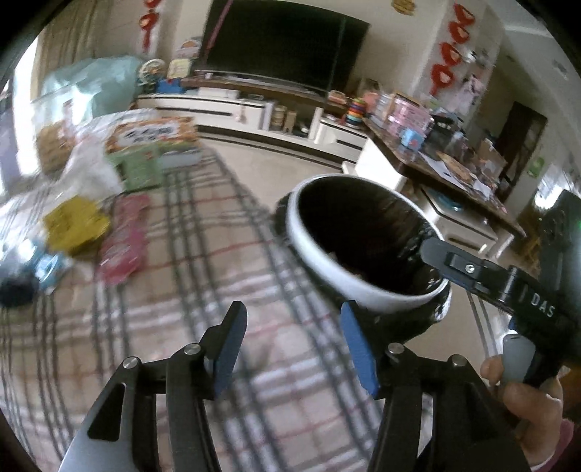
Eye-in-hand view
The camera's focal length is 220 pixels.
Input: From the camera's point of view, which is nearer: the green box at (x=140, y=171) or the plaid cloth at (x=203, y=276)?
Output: The plaid cloth.
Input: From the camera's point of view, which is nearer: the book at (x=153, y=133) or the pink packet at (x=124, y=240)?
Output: The pink packet.
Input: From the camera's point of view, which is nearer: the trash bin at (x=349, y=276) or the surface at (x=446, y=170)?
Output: The trash bin at (x=349, y=276).
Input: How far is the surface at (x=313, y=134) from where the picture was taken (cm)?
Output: 160.6 cm.
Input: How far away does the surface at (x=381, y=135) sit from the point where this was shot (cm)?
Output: 98.7 cm.
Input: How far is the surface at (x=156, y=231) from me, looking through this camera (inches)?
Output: 7.3 in.
